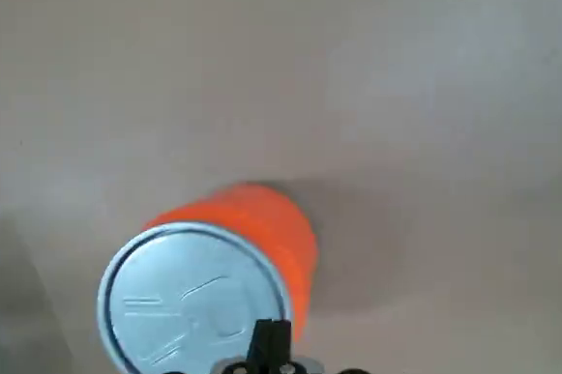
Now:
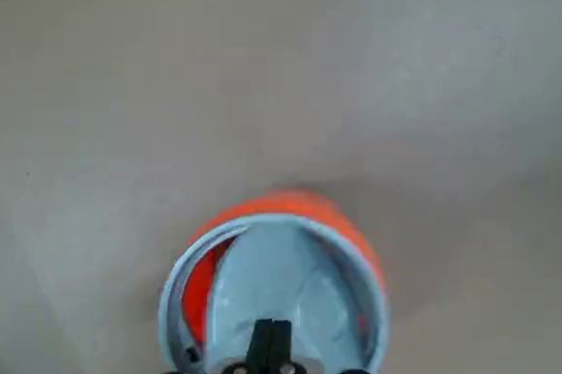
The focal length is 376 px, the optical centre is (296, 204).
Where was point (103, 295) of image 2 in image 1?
[84, 262]
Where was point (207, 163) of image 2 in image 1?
[185, 151]
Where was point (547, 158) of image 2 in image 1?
[515, 179]
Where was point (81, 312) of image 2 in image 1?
[64, 276]
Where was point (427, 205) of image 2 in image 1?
[390, 212]
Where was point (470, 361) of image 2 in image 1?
[416, 364]
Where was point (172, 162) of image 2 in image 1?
[153, 147]
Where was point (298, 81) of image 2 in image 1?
[277, 79]
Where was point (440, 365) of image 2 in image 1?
[387, 364]
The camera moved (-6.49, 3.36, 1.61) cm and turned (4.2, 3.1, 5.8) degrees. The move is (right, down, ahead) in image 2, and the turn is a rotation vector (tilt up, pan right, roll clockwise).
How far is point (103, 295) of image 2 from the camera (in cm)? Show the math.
In image 1: (84, 262)
Lens distortion: small
Corrected for the turn = (84, 262) rotated by (-4.2, -3.1, -5.8) degrees = (61, 316)
Disparity in x = 61 - 103 = -42 px
Pixels from centre = 61 - 296 = -235 px
Depth = (focal length * move right - pixels from centre * move ahead) / disparity = (376 * (-6.49) - (-235) * 1.61) / (-42) = (-2440.24 - (-378.35)) / (-42) = -2061.89 / (-42) = 49.1 cm
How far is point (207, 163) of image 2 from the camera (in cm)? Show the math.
In image 1: (185, 151)
Lens distortion: small
Corrected for the turn = (185, 151) rotated by (-4.2, -3.1, -5.8) degrees = (160, 191)
Disparity in x = 160 - 207 = -47 px
Pixels from centre = 160 - 296 = -136 px
Depth = (focal length * move right - pixels from centre * move ahead) / disparity = (376 * (-6.49) - (-136) * 1.61) / (-47) = (-2440.24 - (-218.96)) / (-47) = -2221.28 / (-47) = 47.3 cm
